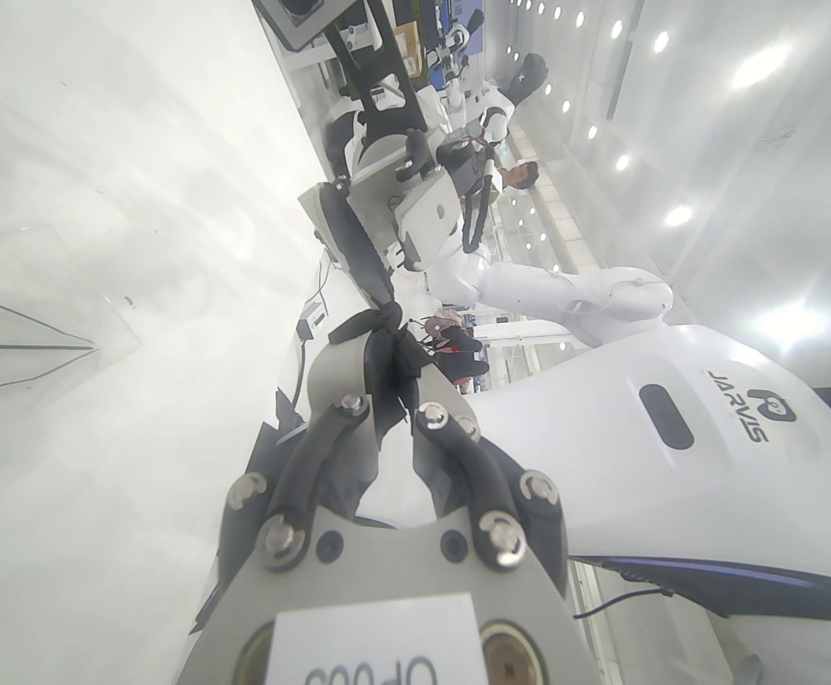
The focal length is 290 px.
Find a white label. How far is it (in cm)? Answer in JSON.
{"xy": [422, 641], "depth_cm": 4.6}
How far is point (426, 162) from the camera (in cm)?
14.4
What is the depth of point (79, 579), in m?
0.21
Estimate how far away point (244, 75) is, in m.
0.43
